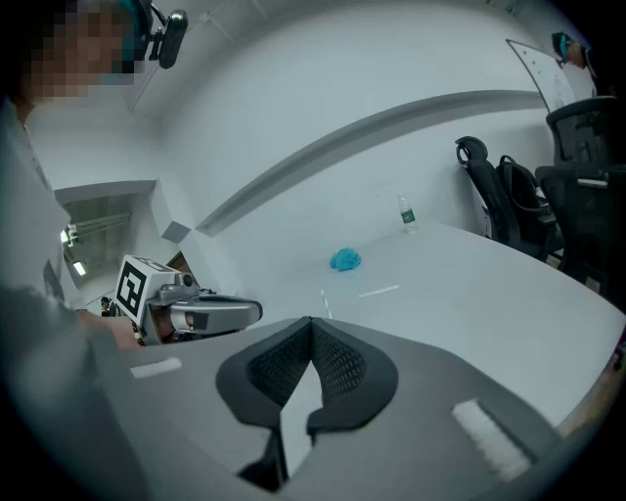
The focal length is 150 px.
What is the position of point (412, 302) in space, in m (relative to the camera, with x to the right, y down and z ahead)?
(0.251, 0.140, 0.322)

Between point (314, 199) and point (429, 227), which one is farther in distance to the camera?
point (314, 199)

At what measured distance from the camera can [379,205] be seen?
3.161 ft

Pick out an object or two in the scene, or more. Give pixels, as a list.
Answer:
- straw [325, 302]

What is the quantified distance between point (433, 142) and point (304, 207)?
3.564ft

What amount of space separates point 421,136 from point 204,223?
6.475ft

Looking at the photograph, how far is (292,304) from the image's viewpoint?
0.61 metres

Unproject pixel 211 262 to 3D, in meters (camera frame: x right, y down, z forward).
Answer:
(-1.023, 0.151, 1.320)

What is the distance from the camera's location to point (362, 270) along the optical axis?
0.62 m

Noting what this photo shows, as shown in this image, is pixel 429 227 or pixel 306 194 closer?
pixel 429 227

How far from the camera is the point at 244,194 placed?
3.701 ft

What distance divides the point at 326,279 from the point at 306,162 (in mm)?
827

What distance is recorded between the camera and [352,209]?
101.0 centimetres

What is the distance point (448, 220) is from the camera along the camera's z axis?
2.849 ft

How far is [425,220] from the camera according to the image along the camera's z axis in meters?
0.79

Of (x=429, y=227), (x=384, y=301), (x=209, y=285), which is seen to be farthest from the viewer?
(x=209, y=285)

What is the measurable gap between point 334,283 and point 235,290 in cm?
126.0

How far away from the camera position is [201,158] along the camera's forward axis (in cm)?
101.0
